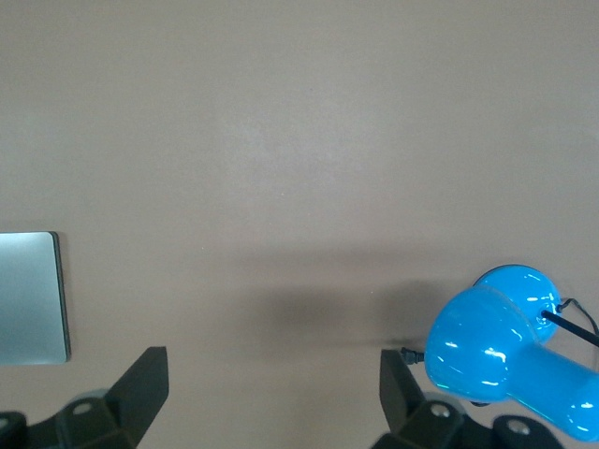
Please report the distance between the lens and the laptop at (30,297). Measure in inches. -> 22.1 in
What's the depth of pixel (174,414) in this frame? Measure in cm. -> 58.5 cm
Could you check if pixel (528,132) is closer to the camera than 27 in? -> yes
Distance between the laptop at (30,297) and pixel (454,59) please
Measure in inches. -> 29.0 in
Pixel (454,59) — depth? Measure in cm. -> 51.6 cm
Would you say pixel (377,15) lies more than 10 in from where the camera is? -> yes
